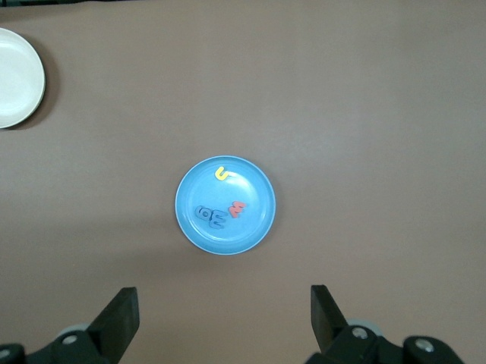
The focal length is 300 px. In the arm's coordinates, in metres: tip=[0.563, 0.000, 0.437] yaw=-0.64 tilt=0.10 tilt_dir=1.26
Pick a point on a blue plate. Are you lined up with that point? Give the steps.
Blue plate: pixel (225, 196)
Spot straight below the gripper: (244, 208)
Error right in the picture ≈ -0.038 m
Error up in the picture ≈ 0.023 m
Picture right, in the arm's axes = (cos(yaw), sin(yaw)) = (cos(-0.64), sin(-0.64)) = (0.802, -0.597)
Picture up, in the arm's axes = (-sin(yaw), cos(yaw)) = (0.597, 0.802)
Move = error right × picture right + error up × picture up = -0.038 × (0.802, -0.597) + 0.023 × (0.597, 0.802) = (-0.017, 0.041) m
Goal = tip + move = (0.563, 0.000) + (-0.017, 0.041) = (0.546, 0.041) m
Length of the move = √((-0.017)² + 0.041²) = 0.044 m
Lined up (within 0.02 m)? 0.044 ≥ 0.02, so no
